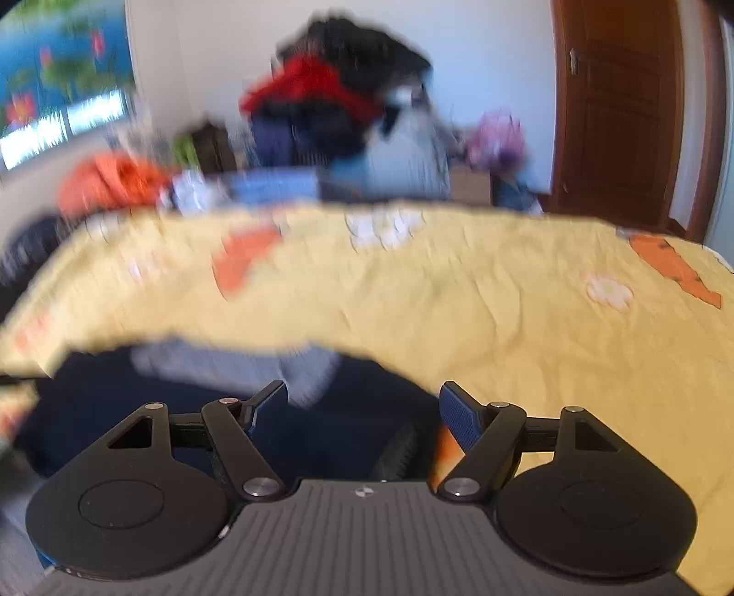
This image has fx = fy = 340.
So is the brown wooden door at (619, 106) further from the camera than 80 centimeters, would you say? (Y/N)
Y
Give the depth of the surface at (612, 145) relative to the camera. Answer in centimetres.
Approximately 143.1 centimeters.
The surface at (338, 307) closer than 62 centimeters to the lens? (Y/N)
Y
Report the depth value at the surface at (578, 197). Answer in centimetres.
Roughly 168.9 centimeters.
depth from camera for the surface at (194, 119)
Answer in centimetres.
I'd estimate 220.6 centimeters.
